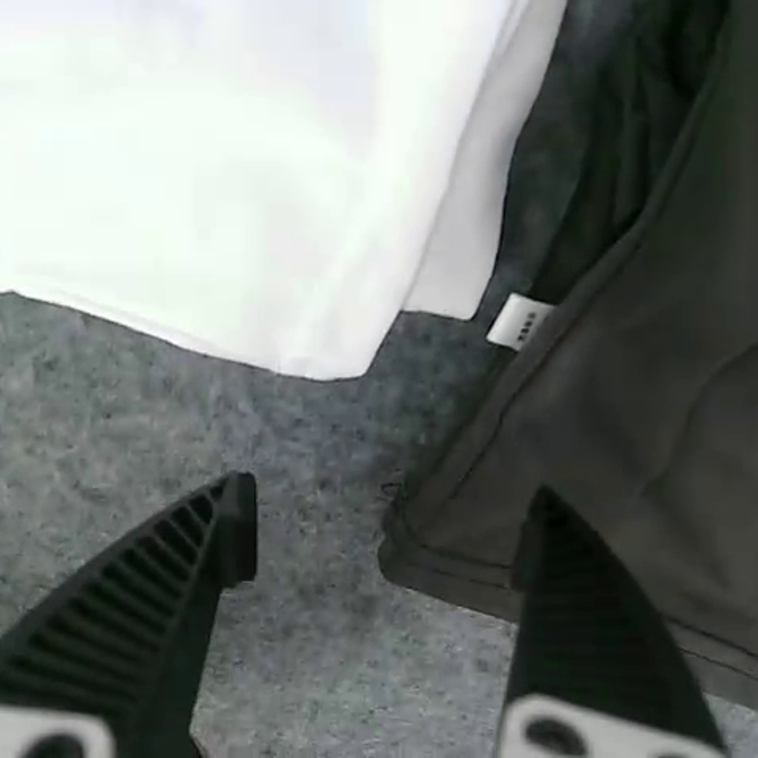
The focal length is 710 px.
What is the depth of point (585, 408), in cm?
17.0
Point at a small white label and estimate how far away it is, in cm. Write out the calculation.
Position in the image: (521, 316)
Endpoints: (505, 345), (532, 300)
Size in pixels = √((532 - 505)² + (345 - 300)²) = 52 px
True size ≈ 1.3 cm
Distance from the camera = focal length × true size / size in pixels = 710 × 1.3 / 52 = 17.8 cm
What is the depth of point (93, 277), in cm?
18.6
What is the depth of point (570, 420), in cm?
17.1
